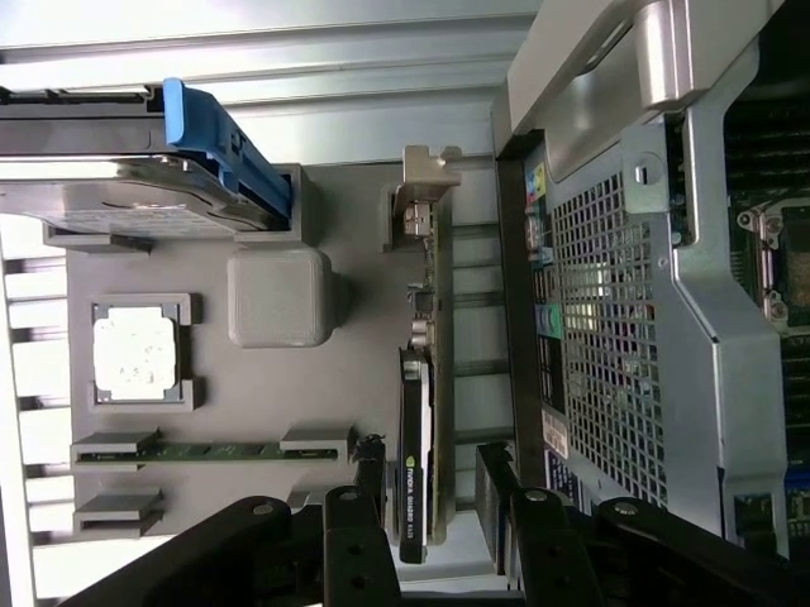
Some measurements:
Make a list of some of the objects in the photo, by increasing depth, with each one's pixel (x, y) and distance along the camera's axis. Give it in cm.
hard drive: [136, 196], 16.2 cm
gray foam tray: [352, 378], 28.4 cm

